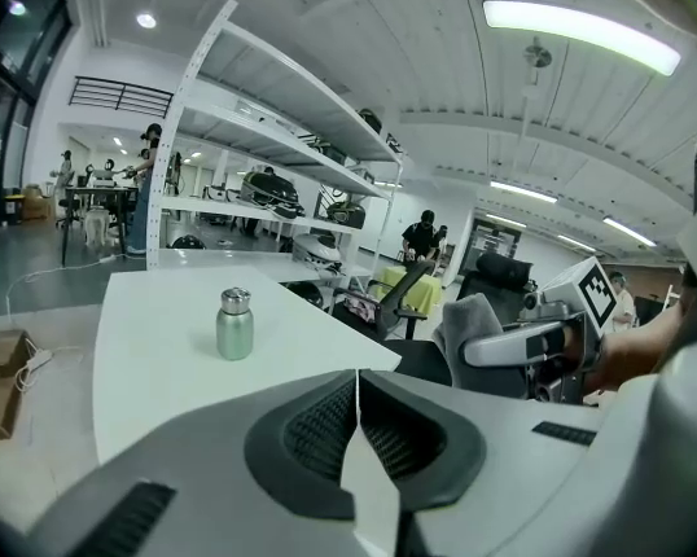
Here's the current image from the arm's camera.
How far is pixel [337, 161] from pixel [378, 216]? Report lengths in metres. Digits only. 4.08
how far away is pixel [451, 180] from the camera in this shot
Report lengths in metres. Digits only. 3.98
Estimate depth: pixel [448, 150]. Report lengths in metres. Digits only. 2.99
